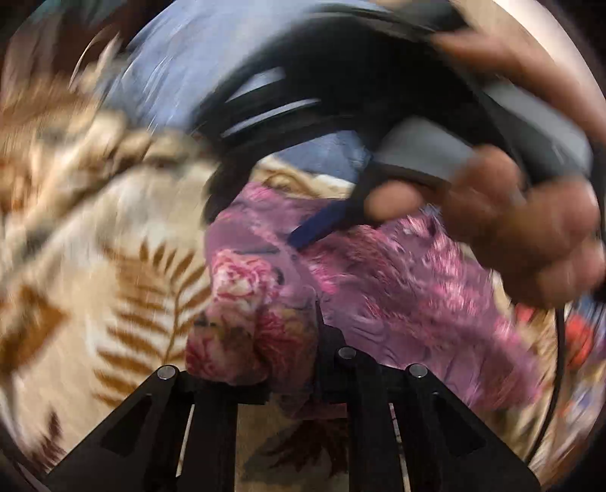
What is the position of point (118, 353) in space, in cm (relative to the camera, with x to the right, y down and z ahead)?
(-10.8, 6.6, 10.3)

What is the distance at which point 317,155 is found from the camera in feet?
1.17

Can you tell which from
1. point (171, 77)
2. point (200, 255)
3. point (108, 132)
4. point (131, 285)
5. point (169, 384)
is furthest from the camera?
point (171, 77)

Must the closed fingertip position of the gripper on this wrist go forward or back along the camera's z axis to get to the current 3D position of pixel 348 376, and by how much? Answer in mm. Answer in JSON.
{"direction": "back", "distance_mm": 57}

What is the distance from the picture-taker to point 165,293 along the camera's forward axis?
0.14 meters

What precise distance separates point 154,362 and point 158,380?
6.0 centimetres

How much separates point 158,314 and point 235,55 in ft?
1.43

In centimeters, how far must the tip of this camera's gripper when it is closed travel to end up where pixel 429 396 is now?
8.9

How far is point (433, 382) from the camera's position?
62 mm

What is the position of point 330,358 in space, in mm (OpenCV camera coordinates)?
(15, 44, 83)

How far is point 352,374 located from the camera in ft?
0.24

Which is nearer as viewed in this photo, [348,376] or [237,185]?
[348,376]

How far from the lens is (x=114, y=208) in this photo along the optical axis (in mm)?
155

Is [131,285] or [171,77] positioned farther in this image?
[171,77]

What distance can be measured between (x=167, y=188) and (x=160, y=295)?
0.11 m

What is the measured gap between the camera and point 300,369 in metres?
0.08

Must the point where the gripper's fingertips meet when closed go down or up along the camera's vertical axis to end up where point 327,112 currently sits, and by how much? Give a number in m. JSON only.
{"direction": "up", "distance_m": 0.089}

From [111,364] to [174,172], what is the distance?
18.1cm

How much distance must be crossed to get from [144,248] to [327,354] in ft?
0.54

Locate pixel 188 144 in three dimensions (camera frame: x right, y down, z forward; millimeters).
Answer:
(-142, -140, 272)

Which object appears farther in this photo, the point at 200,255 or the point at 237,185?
the point at 200,255

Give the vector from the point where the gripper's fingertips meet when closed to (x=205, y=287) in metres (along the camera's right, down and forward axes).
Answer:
(-0.063, -0.005, 0.027)

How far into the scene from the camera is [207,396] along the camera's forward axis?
6.1 cm

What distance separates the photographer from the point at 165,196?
191 millimetres

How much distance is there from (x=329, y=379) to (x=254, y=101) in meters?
0.11

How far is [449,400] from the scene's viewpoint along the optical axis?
0.05m

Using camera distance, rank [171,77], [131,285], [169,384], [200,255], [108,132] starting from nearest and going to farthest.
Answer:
[169,384], [131,285], [200,255], [108,132], [171,77]
